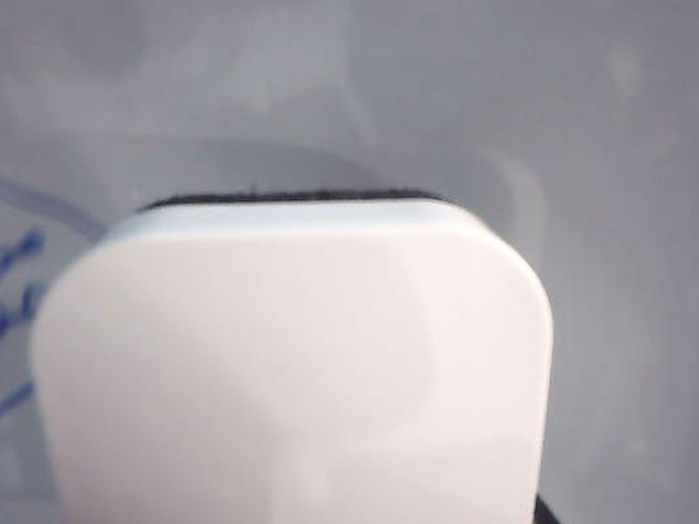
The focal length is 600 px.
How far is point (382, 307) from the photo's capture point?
0.233 feet

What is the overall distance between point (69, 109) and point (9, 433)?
0.297 feet

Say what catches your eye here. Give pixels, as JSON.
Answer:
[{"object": "large glossy pale grey-white whiteboard", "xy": [639, 191]}]

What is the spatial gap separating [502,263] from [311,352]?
0.025 metres

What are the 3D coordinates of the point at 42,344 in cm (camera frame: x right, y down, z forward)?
(-3.4, 0.9, 6.8)

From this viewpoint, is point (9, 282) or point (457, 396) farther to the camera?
point (9, 282)

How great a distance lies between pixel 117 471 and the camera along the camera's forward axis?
2.88 inches

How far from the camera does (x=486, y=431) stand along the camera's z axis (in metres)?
0.075

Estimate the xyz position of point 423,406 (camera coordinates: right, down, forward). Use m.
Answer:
(0.009, 0.018, 0.074)

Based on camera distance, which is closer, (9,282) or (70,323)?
(70,323)

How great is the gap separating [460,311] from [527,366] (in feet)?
0.037

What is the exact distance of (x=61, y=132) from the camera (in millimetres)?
135

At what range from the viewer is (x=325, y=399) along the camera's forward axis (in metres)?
0.073

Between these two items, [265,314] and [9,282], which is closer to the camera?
[265,314]

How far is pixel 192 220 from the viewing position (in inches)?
2.79

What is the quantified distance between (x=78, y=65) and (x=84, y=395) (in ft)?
0.283

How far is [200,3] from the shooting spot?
0.407 feet

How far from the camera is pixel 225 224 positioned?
0.070m
